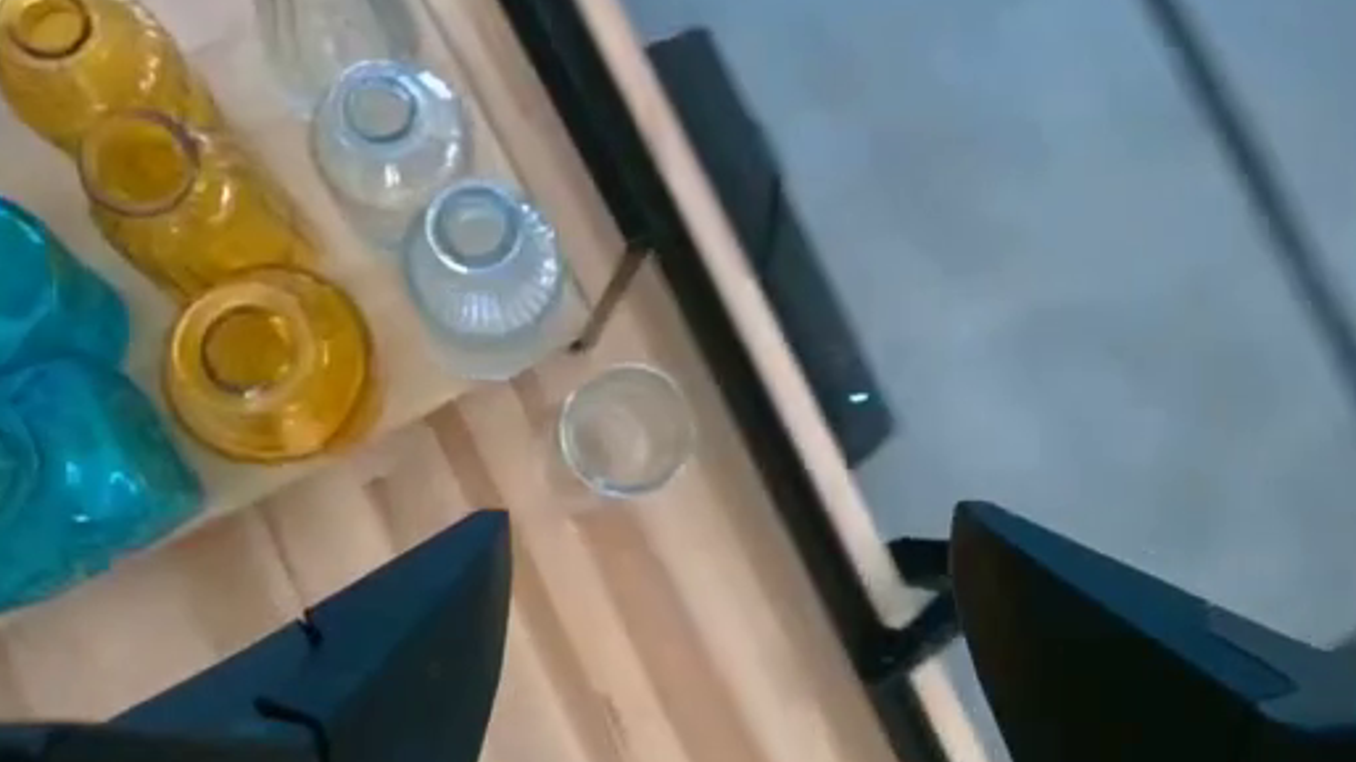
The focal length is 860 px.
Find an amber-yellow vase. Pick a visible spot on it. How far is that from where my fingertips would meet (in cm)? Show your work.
Where the fingertips would meet: at (734, 542), depth ≈ 10.9 cm
Amber-yellow vase: at (275, 399), depth ≈ 27.9 cm
Forward = object depth - fingertip depth = 27.9 - 10.9 = 17.0 cm
Right of the fingertips ≈ -13.4 cm
Down from the fingertips ≈ -1.7 cm
Total distance = √(forward² + right² + down²) = √(17.0² + (-13.4)² + (-1.7)²) = 21.7 cm
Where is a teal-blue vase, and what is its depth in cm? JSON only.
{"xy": [22, 478], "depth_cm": 24.3}
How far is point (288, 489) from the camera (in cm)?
41.3
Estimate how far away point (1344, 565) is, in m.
1.462
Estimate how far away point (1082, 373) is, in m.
1.426
